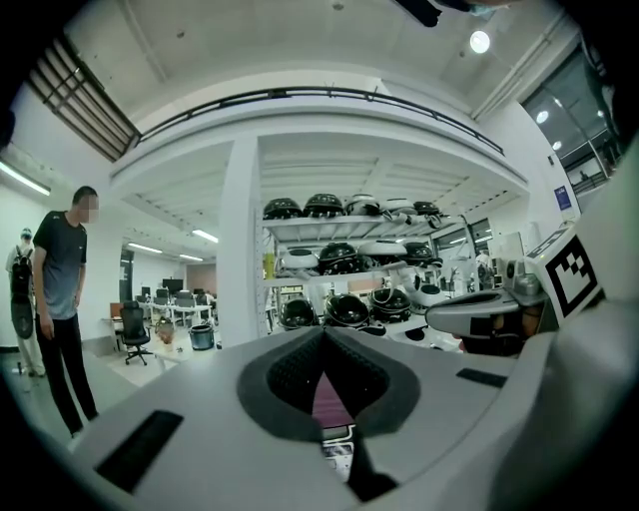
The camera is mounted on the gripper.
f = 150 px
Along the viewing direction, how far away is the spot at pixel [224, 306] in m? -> 0.80
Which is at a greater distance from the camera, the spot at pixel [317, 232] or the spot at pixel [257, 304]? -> spot at pixel [317, 232]
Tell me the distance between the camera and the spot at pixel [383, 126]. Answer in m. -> 1.18
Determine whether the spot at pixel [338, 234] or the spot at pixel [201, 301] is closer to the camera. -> spot at pixel [338, 234]
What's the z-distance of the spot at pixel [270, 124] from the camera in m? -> 1.07
